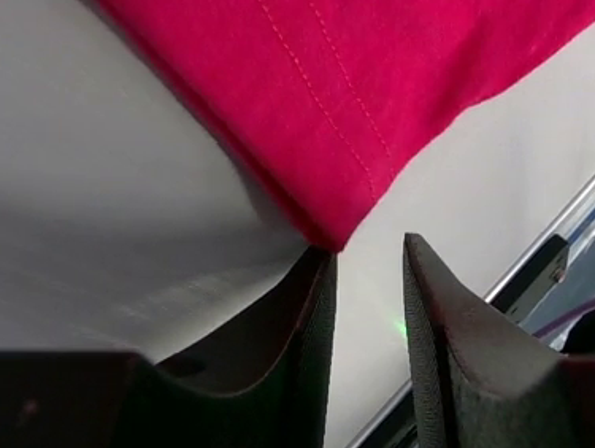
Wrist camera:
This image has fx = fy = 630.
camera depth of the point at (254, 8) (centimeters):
8.4
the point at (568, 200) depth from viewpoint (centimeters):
31.9
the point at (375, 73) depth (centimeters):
11.3
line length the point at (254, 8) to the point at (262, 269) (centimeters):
6.8
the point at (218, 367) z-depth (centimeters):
7.7
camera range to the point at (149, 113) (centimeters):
8.8
